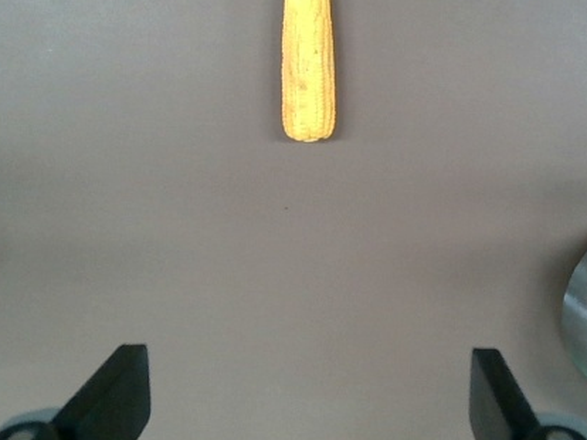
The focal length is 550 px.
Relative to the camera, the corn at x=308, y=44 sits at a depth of 0.505m.
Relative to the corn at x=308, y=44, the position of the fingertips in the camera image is lower.
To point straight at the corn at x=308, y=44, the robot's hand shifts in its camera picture up.
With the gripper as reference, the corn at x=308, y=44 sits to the left.
